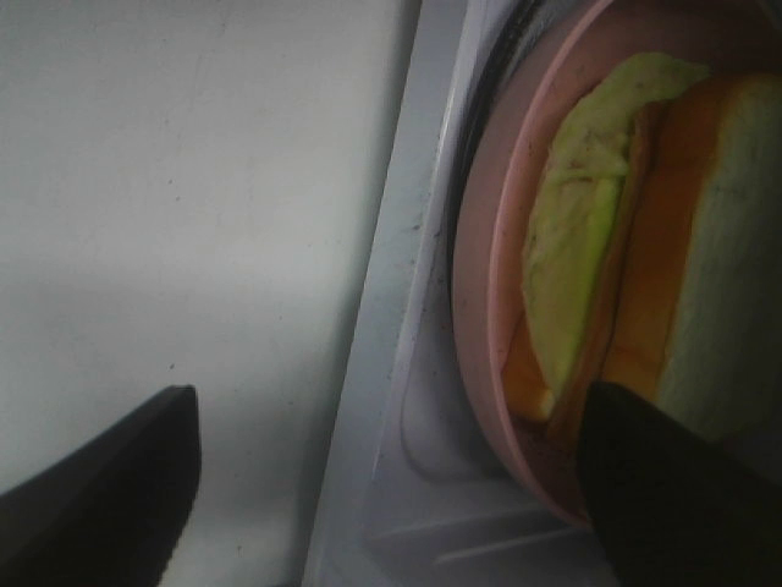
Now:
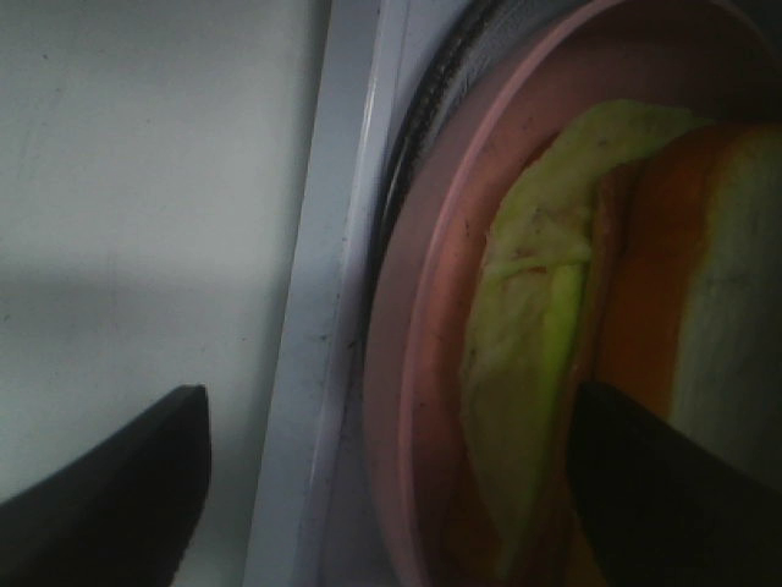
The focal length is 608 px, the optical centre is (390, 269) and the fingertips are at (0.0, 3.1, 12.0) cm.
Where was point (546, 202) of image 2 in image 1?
[595, 126]
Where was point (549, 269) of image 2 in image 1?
[594, 180]
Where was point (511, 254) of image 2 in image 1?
[567, 165]
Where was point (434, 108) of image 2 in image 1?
[511, 51]
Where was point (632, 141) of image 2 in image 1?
[661, 85]
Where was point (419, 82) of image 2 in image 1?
[501, 30]
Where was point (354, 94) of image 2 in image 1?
[451, 26]
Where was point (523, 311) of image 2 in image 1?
[573, 210]
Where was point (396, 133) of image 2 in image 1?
[481, 72]
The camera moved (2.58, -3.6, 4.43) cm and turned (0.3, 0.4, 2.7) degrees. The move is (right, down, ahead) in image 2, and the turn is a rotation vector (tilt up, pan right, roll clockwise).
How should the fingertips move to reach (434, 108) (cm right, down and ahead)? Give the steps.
Same point in image 1: (511, 51)
Lens distortion: small
Without the rotation = (511, 51) rotated by (-0.3, -0.4, -2.7) degrees = (496, 50)
Disparity in x = 496 - 434 = 62 px
Pixels from centre = 496 - 390 = 106 px
Depth = (focal length · move right - pixels from centre · move ahead) / disparity = (608 · 2.58 - 106 · 4.43) / 62 = (1568.64 - 469.58) / 62 = 1099.06 / 62 = 17.7 cm
Right of the camera = (x - centre x) · depth / focal length = (434 - 390) · 17.7 / 608 = 1.3 cm
Down from the camera = (y - centre y) · depth / focal length = (108 - 269) · 17.7 / 608 = -4.7 cm
Offset = (right, down, depth) - fingertips = (1.3, -4.7, 17.7) - (0.0, 3.1, 12.0) = (1.3, -7.8, 5.7) cm
Would closing now pinch that exact spot? no
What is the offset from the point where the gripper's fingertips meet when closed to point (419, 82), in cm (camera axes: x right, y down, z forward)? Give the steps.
Same point in image 1: (501, 30)
Lens distortion: small
Without the rotation = (501, 30) rotated by (-0.3, -0.4, -2.7) degrees = (485, 29)
Disparity in x = 485 - 419 = 66 px
Pixels from centre = 485 - 390 = 95 px
Depth = (focal length · move right - pixels from centre · move ahead) / disparity = (608 · 2.58 - 95 · 4.43) / 66 = (1568.64 - 420.85) / 66 = 1147.79 / 66 = 17.4 cm
Right of the camera = (x - centre x) · depth / focal length = (419 - 390) · 17.4 / 608 = 0.8 cm
Down from the camera = (y - centre y) · depth / focal length = (82 - 269) · 17.4 / 608 = -5.4 cm
Offset = (right, down, depth) - fingertips = (0.8, -5.4, 17.4) - (0.0, 3.1, 12.0) = (0.8, -8.5, 5.4) cm
Would closing now pinch that exact spot? no
